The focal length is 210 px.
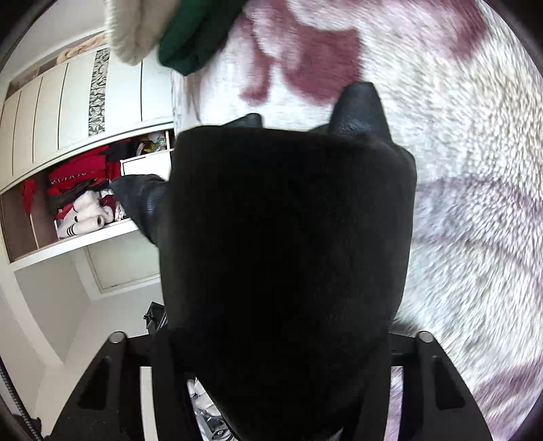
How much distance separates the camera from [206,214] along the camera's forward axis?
0.216ft

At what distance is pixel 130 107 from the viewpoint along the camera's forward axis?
104.6cm

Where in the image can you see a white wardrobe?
(68,118)

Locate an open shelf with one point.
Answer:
(85,196)

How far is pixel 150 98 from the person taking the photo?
43.48 inches

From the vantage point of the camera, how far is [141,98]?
1.070 m

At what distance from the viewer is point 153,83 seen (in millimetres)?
1077
